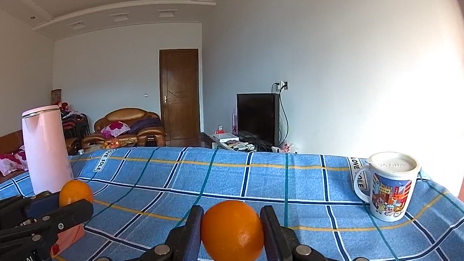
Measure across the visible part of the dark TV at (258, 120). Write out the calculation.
Physical size ≈ 42.3 cm
Endpoints: (258, 93), (258, 139)
Apparent size = 139 - 93 = 46 px
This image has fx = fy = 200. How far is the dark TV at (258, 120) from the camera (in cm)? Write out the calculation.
Distance from the camera = focal length · physical size / apparent size = 200 · 42.3 / 46 = 183.9 cm
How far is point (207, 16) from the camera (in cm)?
348.3
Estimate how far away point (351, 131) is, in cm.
109.2
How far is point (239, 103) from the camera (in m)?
2.17
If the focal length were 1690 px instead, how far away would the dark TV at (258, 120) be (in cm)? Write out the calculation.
Distance from the camera = focal length · physical size / apparent size = 1690 · 42.3 / 46 = 1554.1 cm
